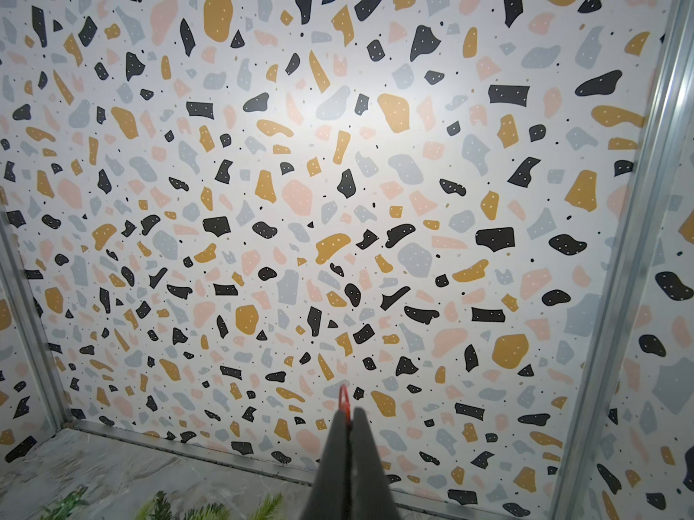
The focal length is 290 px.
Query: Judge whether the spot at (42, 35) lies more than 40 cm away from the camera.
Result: yes
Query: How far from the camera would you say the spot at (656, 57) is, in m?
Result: 0.36 m
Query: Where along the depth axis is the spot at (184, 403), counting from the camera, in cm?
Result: 71 cm
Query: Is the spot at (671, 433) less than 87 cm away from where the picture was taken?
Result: yes
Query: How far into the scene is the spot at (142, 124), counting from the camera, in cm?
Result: 55 cm
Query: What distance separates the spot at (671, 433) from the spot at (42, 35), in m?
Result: 1.14 m
